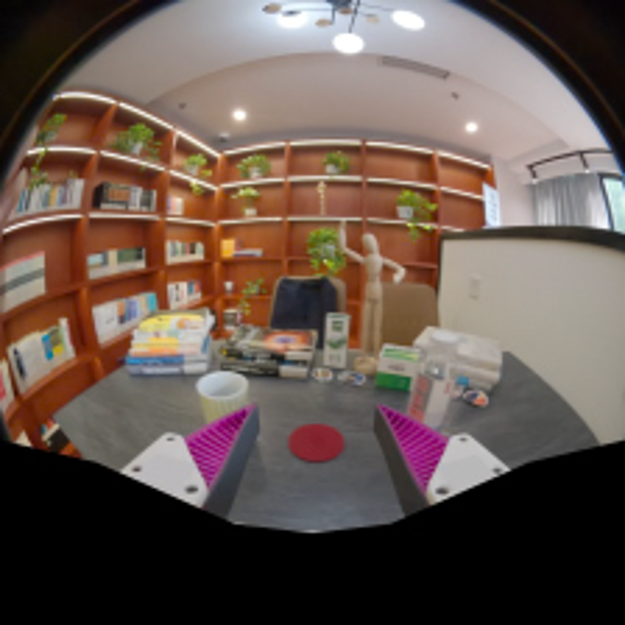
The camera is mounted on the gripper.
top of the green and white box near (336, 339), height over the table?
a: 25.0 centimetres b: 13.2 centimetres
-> b
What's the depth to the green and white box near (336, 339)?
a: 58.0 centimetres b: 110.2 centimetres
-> a
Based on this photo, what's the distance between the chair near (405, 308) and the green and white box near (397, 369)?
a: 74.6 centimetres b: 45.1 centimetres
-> a
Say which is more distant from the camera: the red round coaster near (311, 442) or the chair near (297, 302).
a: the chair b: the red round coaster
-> a
